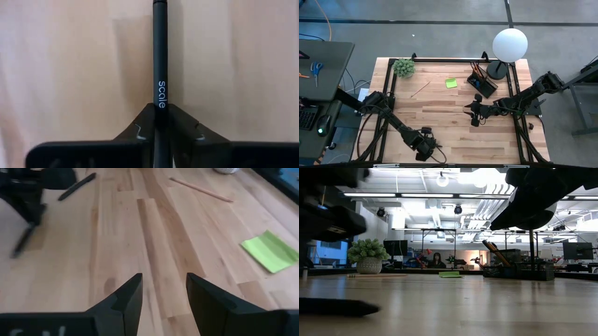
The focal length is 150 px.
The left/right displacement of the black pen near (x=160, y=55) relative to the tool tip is 0.004 m left.
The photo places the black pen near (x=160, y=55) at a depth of 0.096 m.
